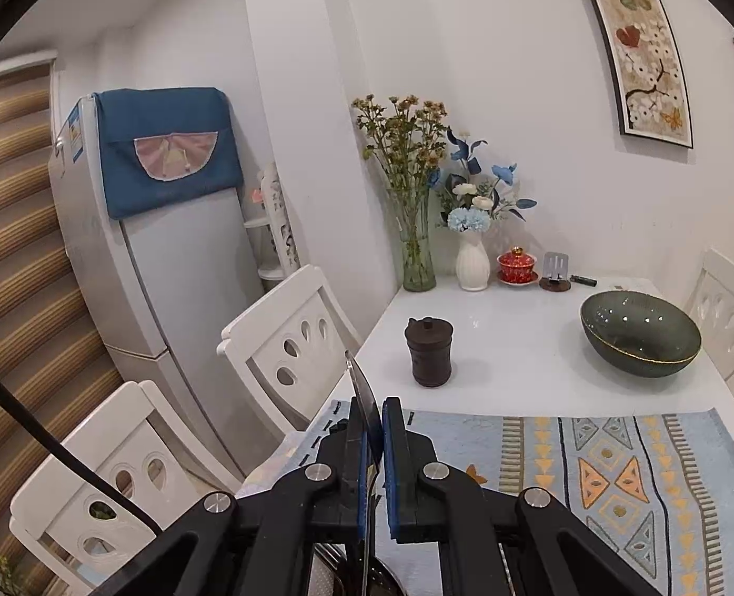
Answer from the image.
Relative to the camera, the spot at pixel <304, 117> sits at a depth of 28.0 inches.
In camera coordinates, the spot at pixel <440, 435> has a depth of 16.4 inches.
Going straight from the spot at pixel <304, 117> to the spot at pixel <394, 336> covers 22.8 inches.
